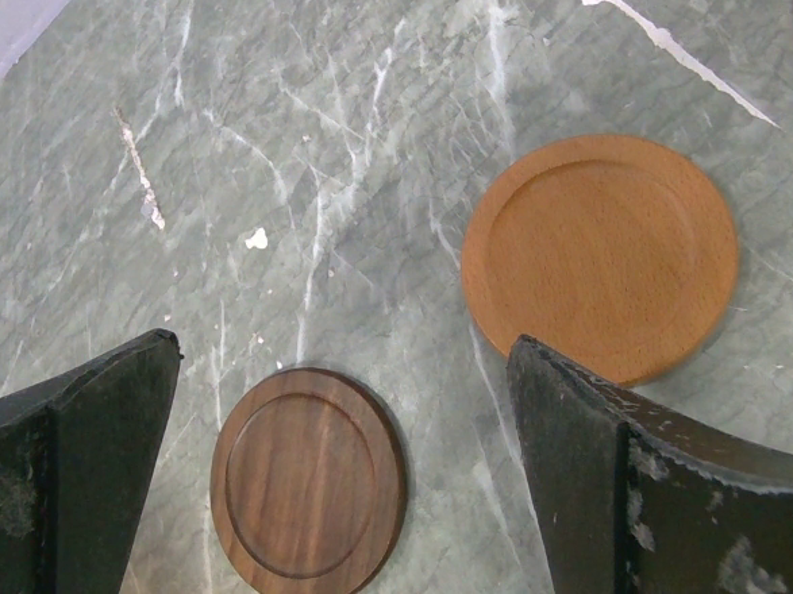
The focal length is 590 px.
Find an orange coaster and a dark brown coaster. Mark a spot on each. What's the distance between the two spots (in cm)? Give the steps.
Orange coaster: at (600, 257), depth ≈ 19.9 cm
Dark brown coaster: at (305, 477), depth ≈ 23.0 cm
Difference across the image ≈ 13.5 cm
Depth difference = 23.0 - 19.9 = 3.1 cm
Distance = sqrt(difference across the image^2 + depth difference^2) = sqrt(13.5^2 + 3.1^2) = 13.9 cm
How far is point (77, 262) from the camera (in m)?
0.336
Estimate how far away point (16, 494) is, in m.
0.081
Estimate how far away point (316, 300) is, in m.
0.254
